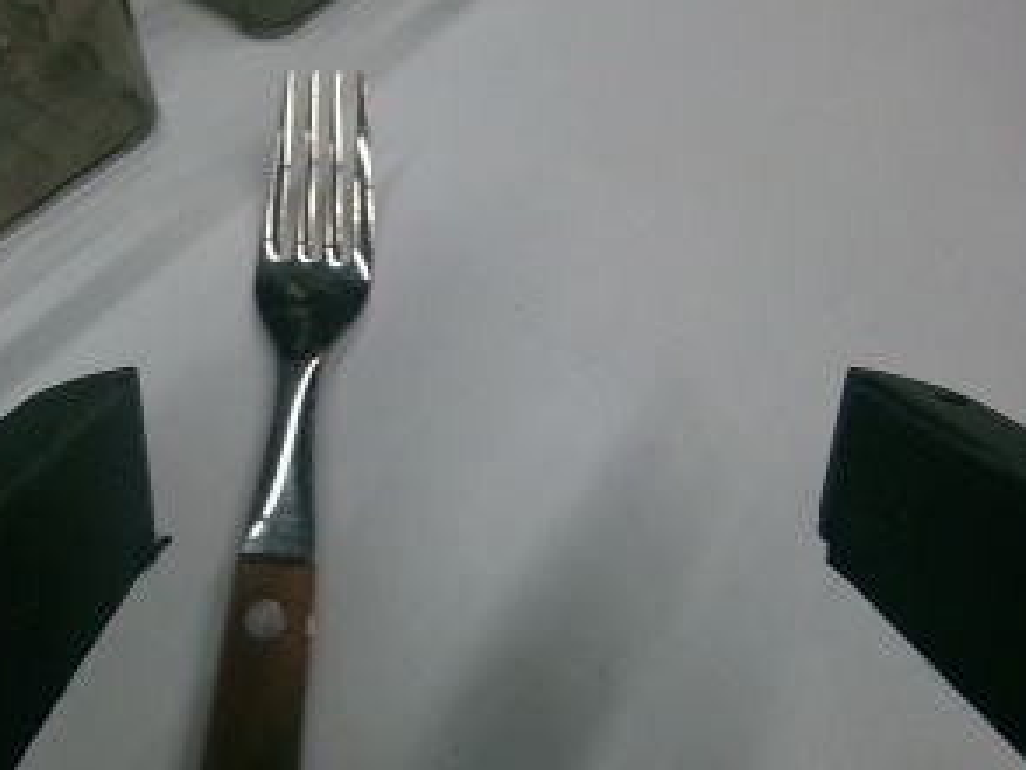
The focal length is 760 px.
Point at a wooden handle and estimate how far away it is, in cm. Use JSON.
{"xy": [253, 736], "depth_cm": 11.4}
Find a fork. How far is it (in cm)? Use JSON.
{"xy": [316, 253], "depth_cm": 16.8}
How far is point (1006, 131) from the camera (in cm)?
20.4
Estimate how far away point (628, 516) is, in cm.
14.0
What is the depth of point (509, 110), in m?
0.20
